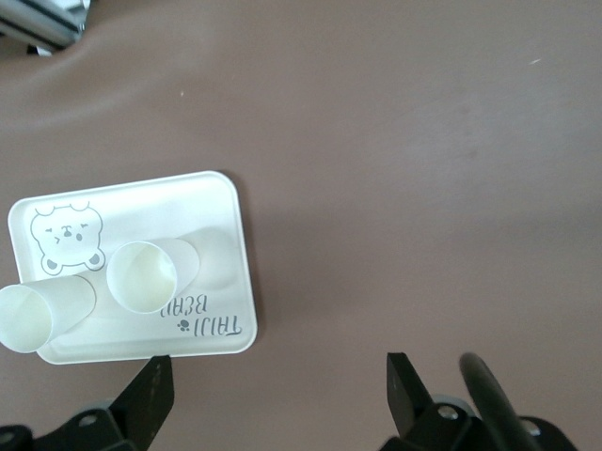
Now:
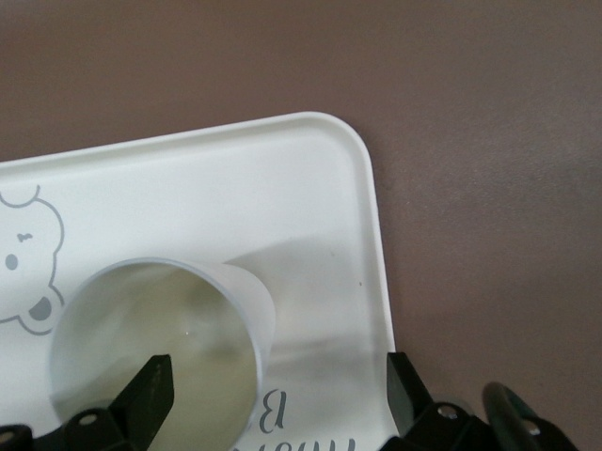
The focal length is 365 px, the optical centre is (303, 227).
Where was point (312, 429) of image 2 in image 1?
[217, 311]
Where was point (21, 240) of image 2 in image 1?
[82, 226]
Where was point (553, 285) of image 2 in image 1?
[318, 248]
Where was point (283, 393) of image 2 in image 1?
[205, 296]
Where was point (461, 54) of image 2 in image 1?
[279, 141]
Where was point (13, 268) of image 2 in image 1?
[80, 240]
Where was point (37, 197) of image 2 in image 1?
[88, 206]
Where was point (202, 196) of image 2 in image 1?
[165, 207]
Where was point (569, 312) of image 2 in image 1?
[325, 260]
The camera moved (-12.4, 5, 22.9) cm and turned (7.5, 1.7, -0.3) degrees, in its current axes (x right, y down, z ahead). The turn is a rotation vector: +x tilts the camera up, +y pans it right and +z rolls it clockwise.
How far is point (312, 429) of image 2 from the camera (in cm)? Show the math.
Same point in image 1: (217, 311)
Lens distortion: small
Without the rotation = (217, 311) rotated by (-7.5, -1.7, 0.3) degrees = (201, 364)
Parallax in x = 201 - 312 = -111 px
Pixels from centre = 201 - 303 = -102 px
Depth = (focal length * move right - pixels from centre * move ahead) / parallax = (365 * (-12.4) - (-102) * 22.9) / (-111) = (-4526 - (-2335.8)) / (-111) = -2190.2 / (-111) = 19.7 cm
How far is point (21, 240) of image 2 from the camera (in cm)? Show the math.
Same point in image 1: (82, 226)
Lens distortion: small
Without the rotation = (82, 226) rotated by (-7.5, -1.7, 0.3) degrees = (65, 273)
Parallax in x = 65 - 21 = 44 px
Pixels from centre = 65 - 303 = -238 px
Depth = (focal length * move right - pixels from centre * move ahead) / parallax = (365 * (-12.4) - (-238) * 22.9) / 44 = (-4526 - (-5450.2)) / 44 = 924.2 / 44 = 21.0 cm
